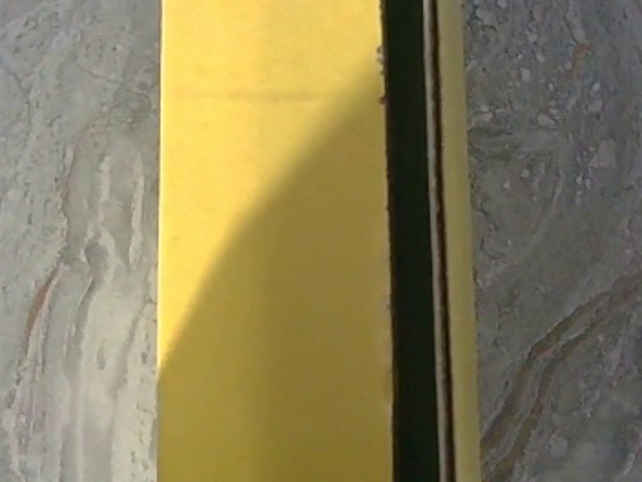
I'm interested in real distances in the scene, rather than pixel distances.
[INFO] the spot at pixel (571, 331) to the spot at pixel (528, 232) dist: 0.03 meters.
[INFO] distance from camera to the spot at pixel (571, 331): 0.21 meters.
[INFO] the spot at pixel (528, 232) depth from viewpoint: 0.22 meters.
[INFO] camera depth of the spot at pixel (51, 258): 0.21 meters.
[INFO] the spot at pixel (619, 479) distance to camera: 0.21 meters.
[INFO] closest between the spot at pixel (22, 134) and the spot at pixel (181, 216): The spot at pixel (181, 216).
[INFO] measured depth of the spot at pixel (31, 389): 0.20 meters.
